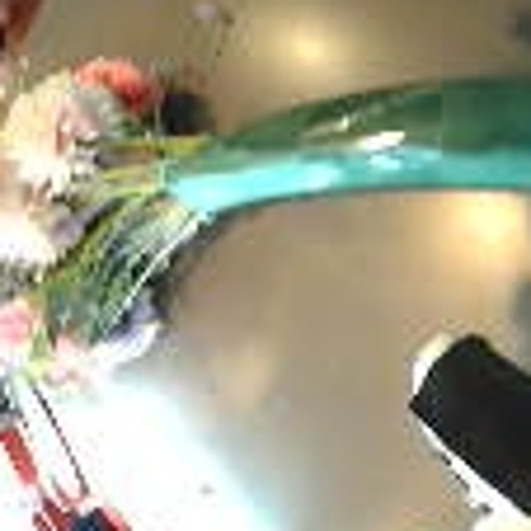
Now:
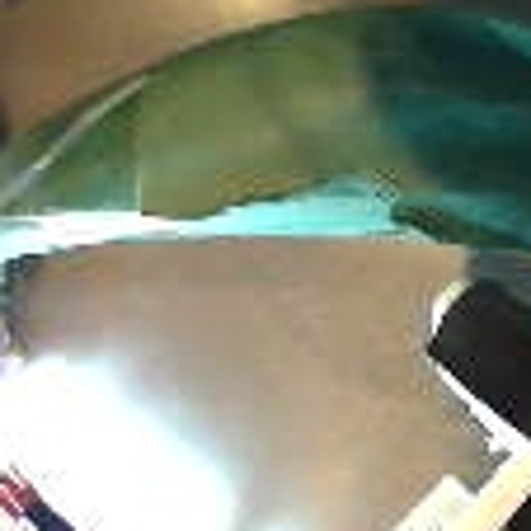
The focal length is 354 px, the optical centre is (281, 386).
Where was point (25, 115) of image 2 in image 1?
[237, 110]
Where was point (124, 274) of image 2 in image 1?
[331, 232]
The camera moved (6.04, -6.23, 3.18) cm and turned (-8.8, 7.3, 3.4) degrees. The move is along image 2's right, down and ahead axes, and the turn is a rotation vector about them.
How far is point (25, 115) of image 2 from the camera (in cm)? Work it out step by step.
Match in image 1: (237, 110)
Lens distortion: too large to triangulate
Depth ~ 10.6 cm
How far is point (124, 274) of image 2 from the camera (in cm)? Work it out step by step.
Match in image 1: (331, 232)
Lens distortion: too large to triangulate
Depth ~ 12.9 cm
